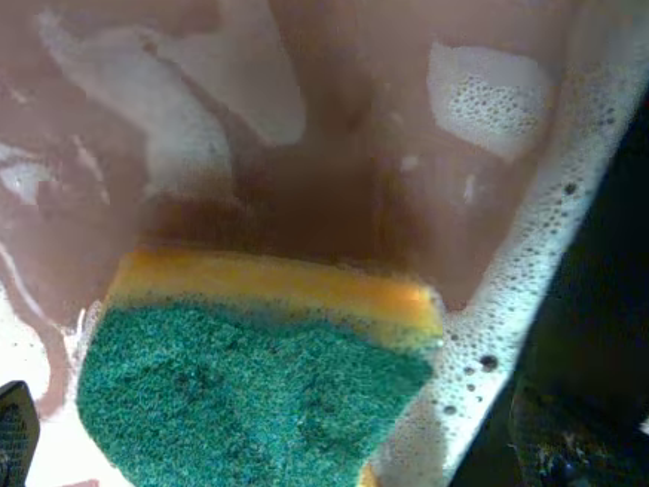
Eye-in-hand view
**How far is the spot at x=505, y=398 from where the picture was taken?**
13.1 cm

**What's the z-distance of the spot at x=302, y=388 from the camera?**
9.0 cm

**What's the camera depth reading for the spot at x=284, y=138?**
10.4 cm

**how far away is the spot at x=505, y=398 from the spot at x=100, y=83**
12.5 cm

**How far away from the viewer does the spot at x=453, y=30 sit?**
10.0 cm

